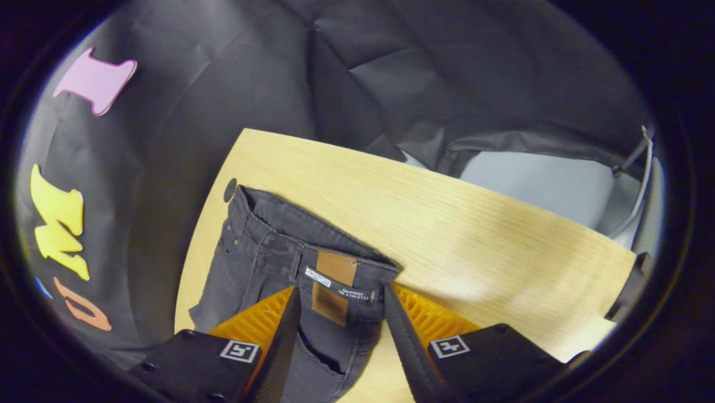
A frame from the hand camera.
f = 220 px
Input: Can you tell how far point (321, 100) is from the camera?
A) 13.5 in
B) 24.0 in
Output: B
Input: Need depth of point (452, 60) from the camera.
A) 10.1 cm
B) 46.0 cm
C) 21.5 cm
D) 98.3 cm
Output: B
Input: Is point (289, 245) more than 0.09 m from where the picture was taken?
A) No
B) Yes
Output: B
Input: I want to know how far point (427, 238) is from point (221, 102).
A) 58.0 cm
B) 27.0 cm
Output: A
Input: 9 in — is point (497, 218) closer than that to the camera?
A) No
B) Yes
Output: B
